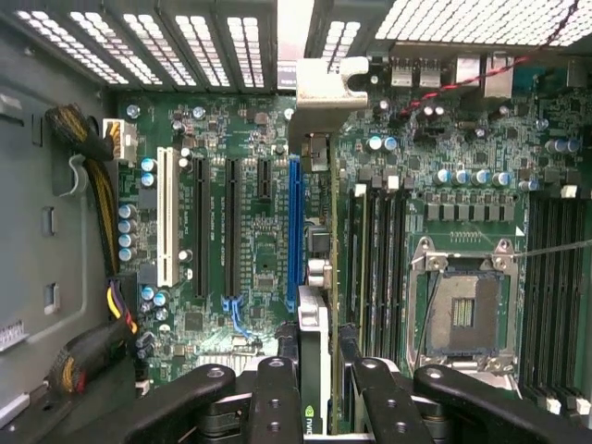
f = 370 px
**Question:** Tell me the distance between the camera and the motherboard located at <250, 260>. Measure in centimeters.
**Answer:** 24.0

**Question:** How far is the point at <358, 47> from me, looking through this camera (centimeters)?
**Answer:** 16.5

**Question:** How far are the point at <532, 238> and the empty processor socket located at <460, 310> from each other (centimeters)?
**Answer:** 7.0

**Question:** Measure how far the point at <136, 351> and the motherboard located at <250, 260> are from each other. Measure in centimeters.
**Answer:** 9.2

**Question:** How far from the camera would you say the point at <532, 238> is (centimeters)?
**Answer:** 24.6

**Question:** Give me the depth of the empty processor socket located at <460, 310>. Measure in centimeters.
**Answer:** 24.7

